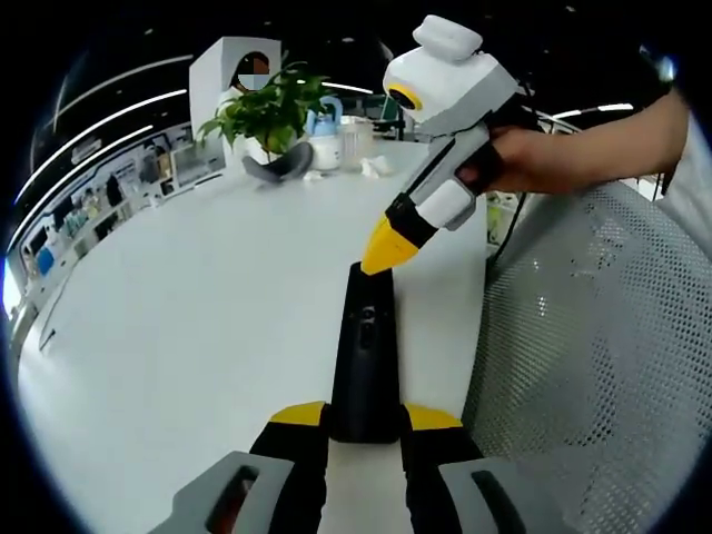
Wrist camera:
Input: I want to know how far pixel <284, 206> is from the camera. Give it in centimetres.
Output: around 36.5 centimetres
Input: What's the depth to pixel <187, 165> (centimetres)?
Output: around 172.5 centimetres
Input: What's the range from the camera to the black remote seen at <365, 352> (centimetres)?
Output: around 14.2 centimetres
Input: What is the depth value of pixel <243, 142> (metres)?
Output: around 0.494 metres
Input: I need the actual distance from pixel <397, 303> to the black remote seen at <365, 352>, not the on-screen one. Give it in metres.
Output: around 0.061 metres
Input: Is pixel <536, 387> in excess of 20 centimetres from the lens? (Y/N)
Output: N
